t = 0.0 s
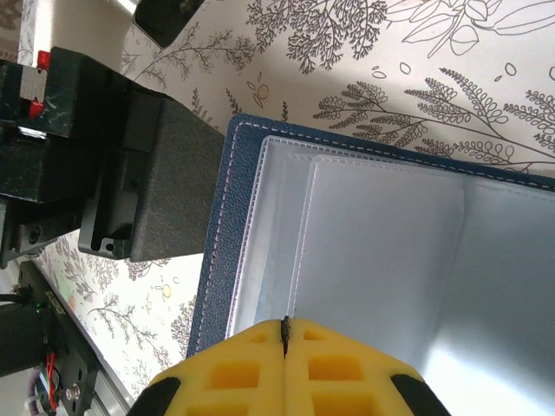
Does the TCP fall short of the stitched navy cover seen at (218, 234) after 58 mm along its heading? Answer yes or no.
no
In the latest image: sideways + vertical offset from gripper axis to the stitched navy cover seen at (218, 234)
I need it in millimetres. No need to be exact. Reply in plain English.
22 mm left and 15 mm up.
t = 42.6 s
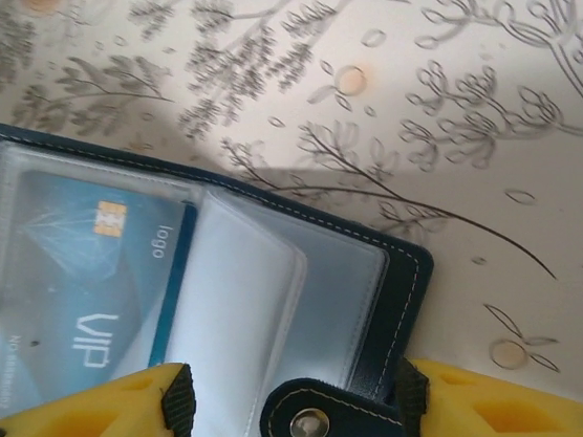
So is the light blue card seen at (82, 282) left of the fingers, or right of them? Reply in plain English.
Left, I think.
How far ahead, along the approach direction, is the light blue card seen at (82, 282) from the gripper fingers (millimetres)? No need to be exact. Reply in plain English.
I'd say 42 mm.
